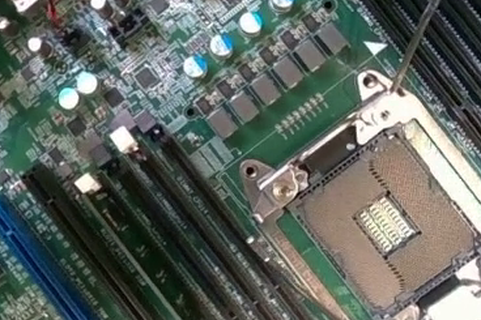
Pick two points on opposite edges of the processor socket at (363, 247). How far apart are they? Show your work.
Real size ≈ 7.9 cm
Edges: (303, 289), (474, 170)
Size in pixels = √((474 - 303)² + (289 - 170)²) = 208 px
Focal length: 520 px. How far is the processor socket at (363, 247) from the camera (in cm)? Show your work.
Depth = focal length · real size / size in pixels = 520 · 7.9 / 208 = 19.8 cm
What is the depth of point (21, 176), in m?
0.197
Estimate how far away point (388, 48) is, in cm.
19.5
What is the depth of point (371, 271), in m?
0.196
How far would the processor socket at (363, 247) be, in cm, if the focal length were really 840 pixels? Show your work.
Depth = focal length · real size / size in pixels = 840 · 7.9 / 208 = 31.9 cm
